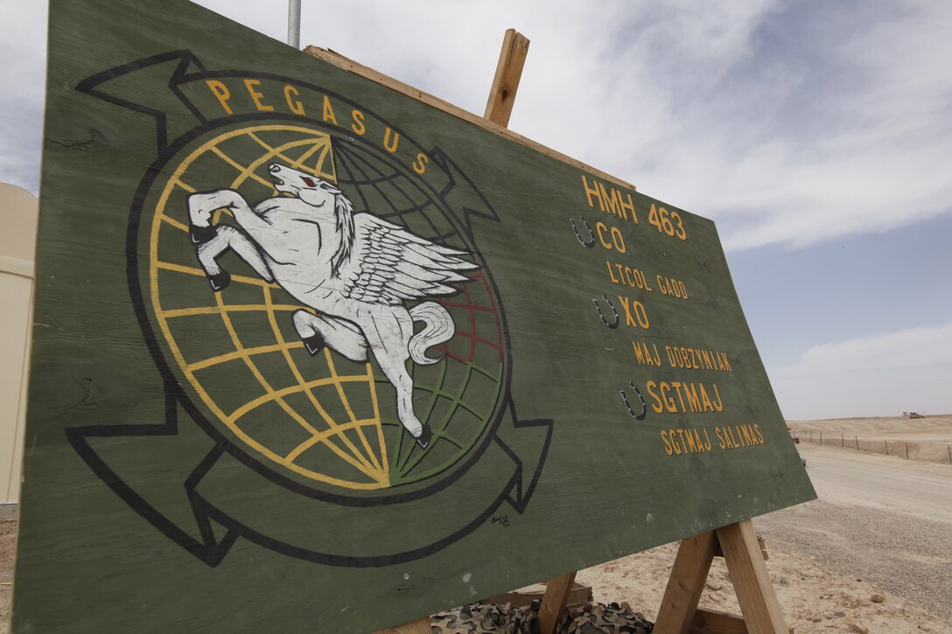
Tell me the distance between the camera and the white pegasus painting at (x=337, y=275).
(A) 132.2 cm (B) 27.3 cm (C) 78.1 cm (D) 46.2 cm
(A) 132.2 cm
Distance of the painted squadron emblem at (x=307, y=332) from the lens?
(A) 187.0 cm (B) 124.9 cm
(B) 124.9 cm
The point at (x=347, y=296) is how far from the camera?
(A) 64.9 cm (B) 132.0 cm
(B) 132.0 cm
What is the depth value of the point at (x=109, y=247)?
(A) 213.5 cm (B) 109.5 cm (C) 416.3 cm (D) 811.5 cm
(B) 109.5 cm
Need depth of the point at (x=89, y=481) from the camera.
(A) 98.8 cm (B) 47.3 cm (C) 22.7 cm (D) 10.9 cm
(A) 98.8 cm
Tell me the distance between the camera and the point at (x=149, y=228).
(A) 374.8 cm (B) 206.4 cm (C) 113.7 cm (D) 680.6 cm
(C) 113.7 cm
